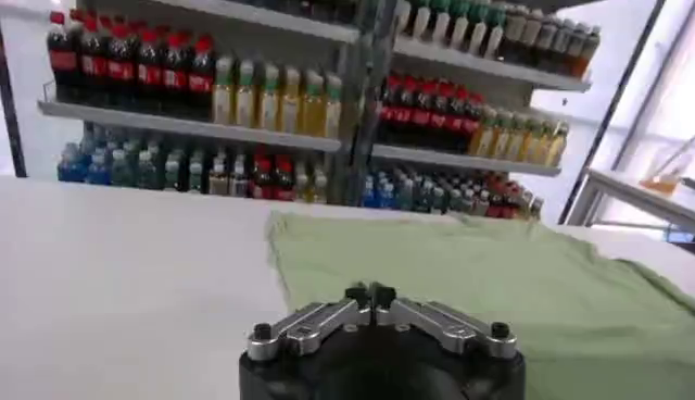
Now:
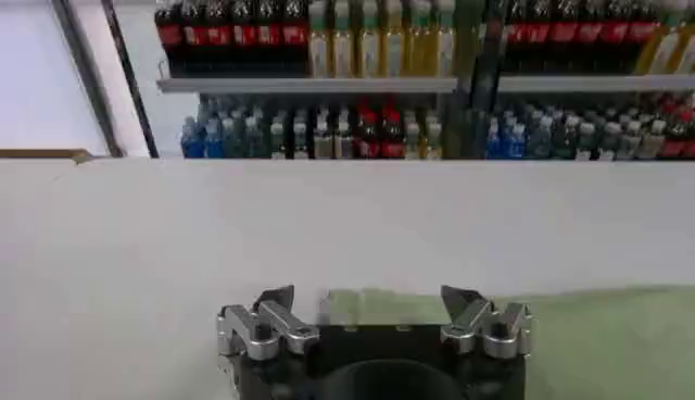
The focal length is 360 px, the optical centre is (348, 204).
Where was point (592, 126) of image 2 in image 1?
[441, 190]
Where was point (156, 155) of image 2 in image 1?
[24, 175]
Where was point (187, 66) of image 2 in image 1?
[79, 94]
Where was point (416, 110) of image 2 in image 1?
[306, 163]
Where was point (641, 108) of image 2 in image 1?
[474, 180]
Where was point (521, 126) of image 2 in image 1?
[391, 185]
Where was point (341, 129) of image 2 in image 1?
[236, 173]
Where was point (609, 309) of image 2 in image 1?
[413, 298]
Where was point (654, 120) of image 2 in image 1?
[482, 189]
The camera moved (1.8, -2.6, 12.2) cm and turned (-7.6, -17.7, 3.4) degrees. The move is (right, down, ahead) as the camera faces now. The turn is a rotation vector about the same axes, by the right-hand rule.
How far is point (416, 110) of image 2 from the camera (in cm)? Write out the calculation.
Same point in image 1: (306, 163)
Lens distortion: small
Without the rotation = (306, 163) rotated by (7.6, 17.7, -3.4) degrees = (415, 112)
Parallax in y = 112 - 110 = 2 px, too small to triangulate
Estimated depth ~ 125.7 cm
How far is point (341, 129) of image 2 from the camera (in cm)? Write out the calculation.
Same point in image 1: (236, 173)
Lens distortion: small
Without the rotation = (236, 173) rotated by (7.6, 17.7, -3.4) degrees = (347, 130)
Parallax in x = 347 - 341 = 6 px, too small to triangulate
Estimated depth ~ 113.3 cm
